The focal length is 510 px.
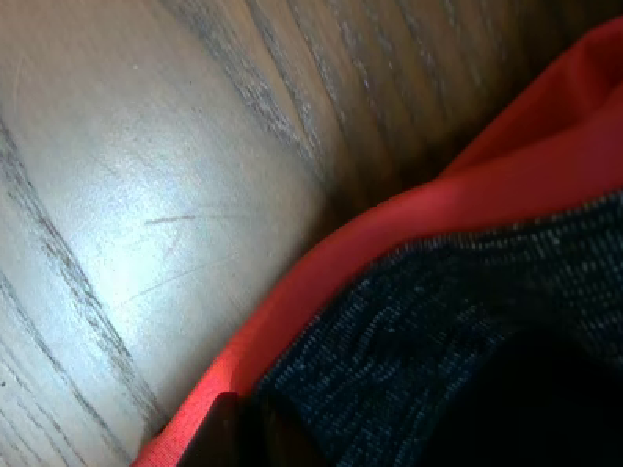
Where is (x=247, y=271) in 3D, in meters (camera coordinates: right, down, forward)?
(-0.016, 0.009, 0.120)

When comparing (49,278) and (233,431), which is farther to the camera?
(49,278)

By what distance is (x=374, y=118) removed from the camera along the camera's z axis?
0.361 feet

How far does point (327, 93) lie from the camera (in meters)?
0.11

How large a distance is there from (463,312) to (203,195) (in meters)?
0.06

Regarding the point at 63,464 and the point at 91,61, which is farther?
the point at 63,464

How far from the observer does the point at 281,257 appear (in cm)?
11.9

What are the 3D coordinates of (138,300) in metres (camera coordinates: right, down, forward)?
(-0.043, 0.017, 0.122)

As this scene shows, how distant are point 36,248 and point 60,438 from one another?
56 mm

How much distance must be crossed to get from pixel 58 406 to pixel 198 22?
0.347ft

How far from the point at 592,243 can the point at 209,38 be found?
0.08 metres

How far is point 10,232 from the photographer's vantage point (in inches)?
4.62

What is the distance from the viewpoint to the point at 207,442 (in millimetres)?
70

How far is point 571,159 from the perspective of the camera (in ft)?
0.27

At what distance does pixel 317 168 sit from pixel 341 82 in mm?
19

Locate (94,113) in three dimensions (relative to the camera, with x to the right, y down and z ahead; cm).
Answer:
(-4.9, -2.7, 11.0)

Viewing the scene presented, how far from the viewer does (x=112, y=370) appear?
0.420ft

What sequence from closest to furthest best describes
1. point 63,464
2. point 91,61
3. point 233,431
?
point 233,431 → point 91,61 → point 63,464

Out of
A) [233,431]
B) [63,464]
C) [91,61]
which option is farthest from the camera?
[63,464]

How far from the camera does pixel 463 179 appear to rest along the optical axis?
0.298 feet

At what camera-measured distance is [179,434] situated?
0.12 m

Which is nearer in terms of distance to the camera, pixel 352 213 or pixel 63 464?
pixel 352 213
